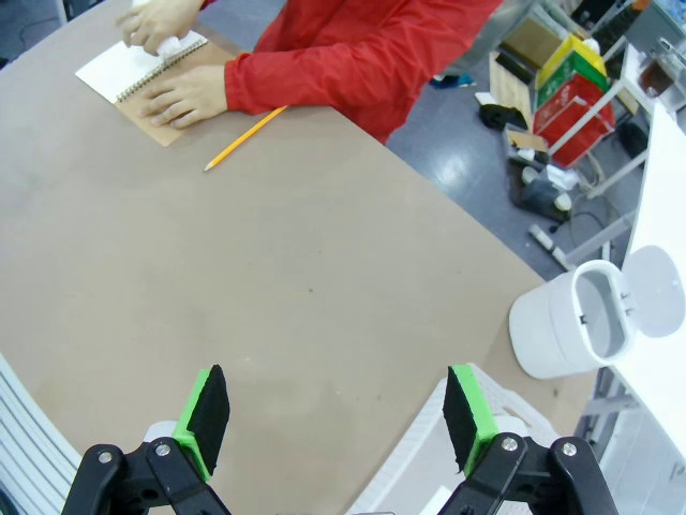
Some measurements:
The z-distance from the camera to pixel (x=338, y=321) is forty-seven centimetres.
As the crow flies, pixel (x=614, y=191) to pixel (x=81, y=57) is two hundred eighty centimetres.
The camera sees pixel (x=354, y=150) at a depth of fifty-six centimetres.
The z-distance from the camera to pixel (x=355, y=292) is forty-nine centimetres.
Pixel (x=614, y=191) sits two hundred twelve centimetres from the camera.
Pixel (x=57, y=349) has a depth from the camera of thirty-seven centimetres.
